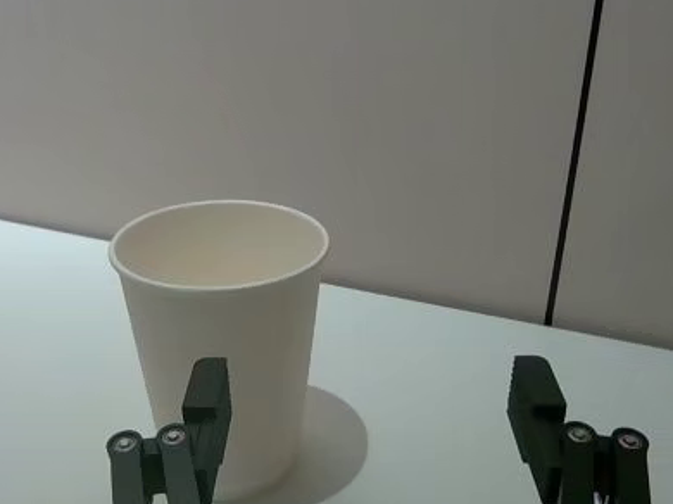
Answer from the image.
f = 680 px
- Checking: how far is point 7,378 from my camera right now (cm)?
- 37.4 centimeters
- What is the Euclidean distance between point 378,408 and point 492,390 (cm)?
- 6.6 centimeters
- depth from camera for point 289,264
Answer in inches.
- 12.0 inches
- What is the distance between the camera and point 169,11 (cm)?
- 44.6 centimeters
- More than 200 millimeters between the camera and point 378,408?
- yes
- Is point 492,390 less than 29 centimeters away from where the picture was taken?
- no
